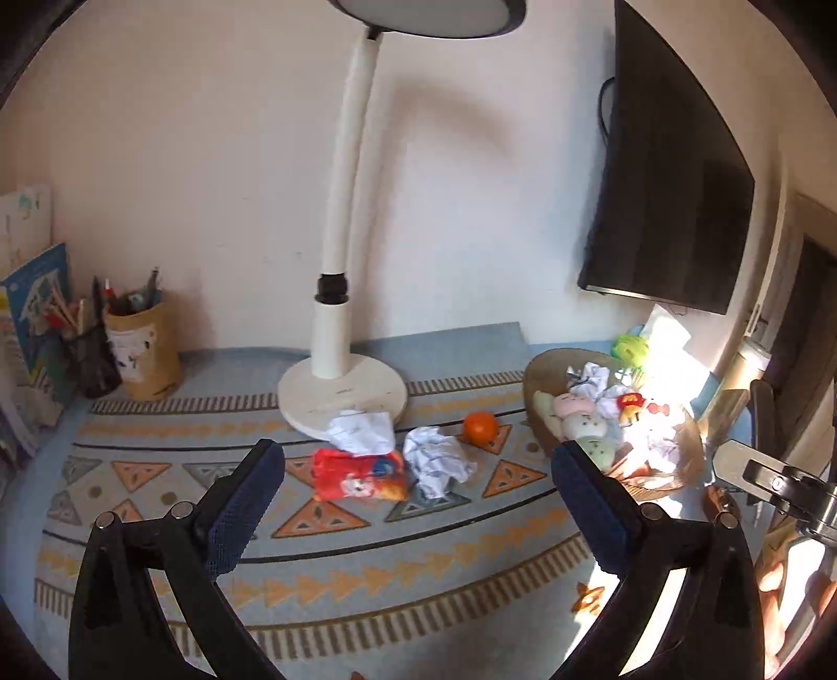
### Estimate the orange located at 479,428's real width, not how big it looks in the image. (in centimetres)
4.3 centimetres

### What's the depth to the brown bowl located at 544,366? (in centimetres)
40.2 centimetres

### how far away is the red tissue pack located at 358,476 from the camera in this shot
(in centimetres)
26.7 centimetres

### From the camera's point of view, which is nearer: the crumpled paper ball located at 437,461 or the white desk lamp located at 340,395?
The crumpled paper ball

